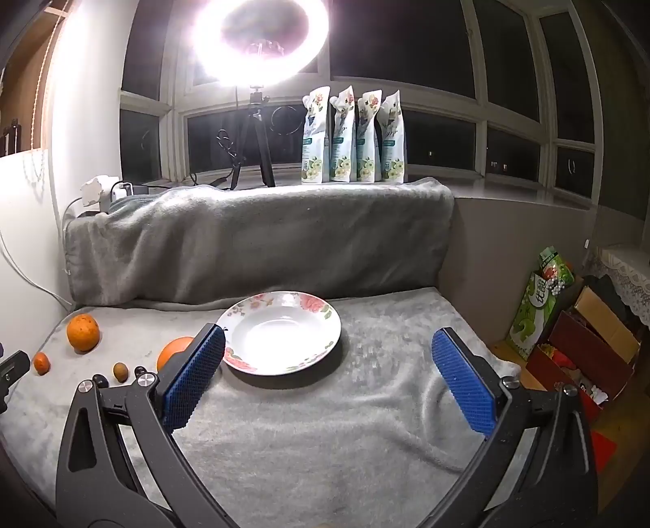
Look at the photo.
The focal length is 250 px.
Q: Is the floral plate at pixel 280,309 at less than 90 cm from the camera? (yes/no)
A: Yes.
Q: Along the viewing direction, how far away is point 340,309? Answer in a sentence.
A: I'd estimate 41.6 cm.
Q: Please verify whether the lens is less than 30 cm from point 248,284. (yes/no)
A: No.
Q: Please tell me the depth of point 403,420 as seen from the camera. Tell me briefly.
A: Roughly 21.1 cm from the viewpoint.
Q: which of point 313,414 and point 283,172 does the camera see from farther away
Answer in a sentence.
A: The more distant is point 283,172.
Q: What's the range from the camera to point 492,217? Answer in a sentence.
A: Point 492,217 sits about 44.5 cm away.
Q: What is the depth value of point 131,304? Answer in a sentence.
A: It's about 39.3 cm away.
Q: Estimate the distance that separates point 492,217 and the floral plate at pixel 280,309. Answer in a sentence.
A: I'd say 46.2 cm.
